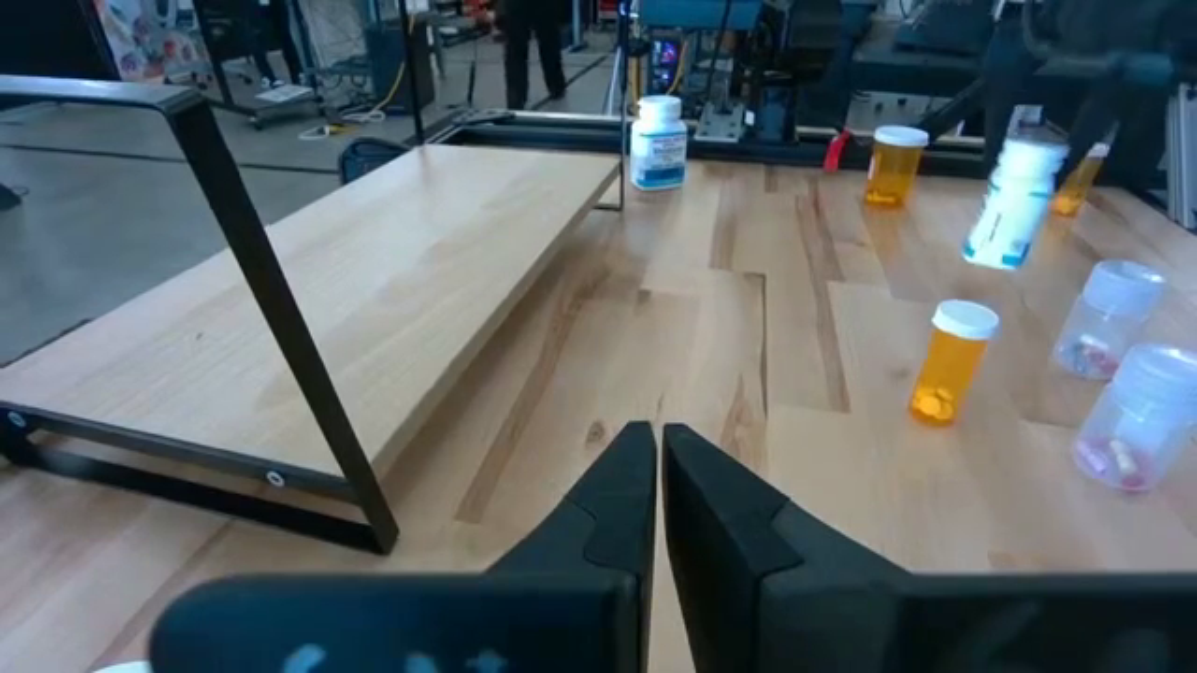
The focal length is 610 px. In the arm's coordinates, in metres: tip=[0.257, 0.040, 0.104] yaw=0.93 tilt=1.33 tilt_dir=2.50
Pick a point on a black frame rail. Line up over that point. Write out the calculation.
Black frame rail: pixel (176, 101)
Spot straight below the gripper: below the image
Gap right in the image ~ -0.111 m
Gap up in the image ~ 0.068 m
Image right, in the arm's axes = (cos(yaw), sin(yaw)) = (cos(0.93), sin(0.93)) = (0.598, 0.802)
Image up, in the arm's axes = (-sin(yaw), cos(yaw)) = (-0.802, 0.598)
Move = gap right * image right + gap up * image up = -0.111 * (0.598, 0.802) + 0.068 * (-0.802, 0.598) = (-0.121, -0.048) m
Target = tip + move = (0.257, 0.040) + (-0.121, -0.048) = (0.136, -0.008) m
Length of the move = sqrt((-0.121)**2 + (-0.048)**2) = 0.130 m
Lined up already (within 0.02 m)? 0.130 >= 0.02, so no
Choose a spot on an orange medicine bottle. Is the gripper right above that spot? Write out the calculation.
Orange medicine bottle: pixel (966, 320)
Spot straight below the gripper: below the image
Gap right in the image ~ 0.187 m
Gap up in the image ~ 0.196 m
Image right, in the arm's axes = (cos(yaw), sin(yaw)) = (cos(0.93), sin(0.93)) = (0.598, 0.802)
Image up, in the arm's axes = (-sin(yaw), cos(yaw)) = (-0.802, 0.598)
Move = gap right * image right + gap up * image up = 0.187 * (0.598, 0.802) + 0.196 * (-0.802, 0.598) = (-0.045, 0.267) m
Target = tip + move = (0.257, 0.040) + (-0.045, 0.267) = (0.212, 0.307) m
Length of the move = sqrt((-0.045)**2 + 0.267**2) = 0.271 m
Lined up (within 0.02 m)? 0.271 >= 0.02, so no
